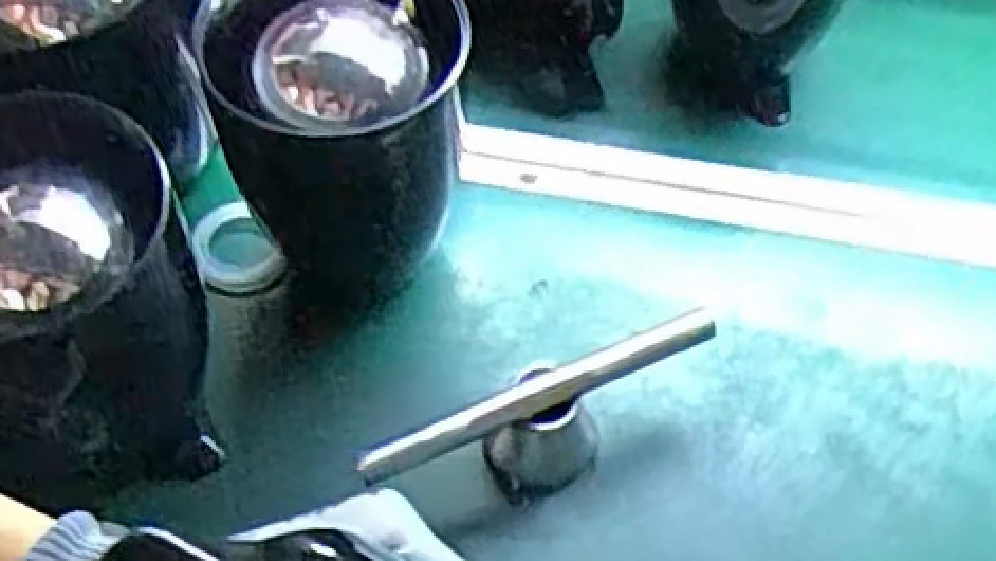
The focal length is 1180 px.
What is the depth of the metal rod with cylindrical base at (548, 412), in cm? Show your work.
Edge pixels: (368, 487), (713, 315)
Actual size ≈ 20.0 cm
Size in pixels = √((713 - 368)² + (487 - 315)²) = 385 px
Depth = focal length × actual size / size in pixels = 1180 × 20.0 / 385 = 61.3 cm
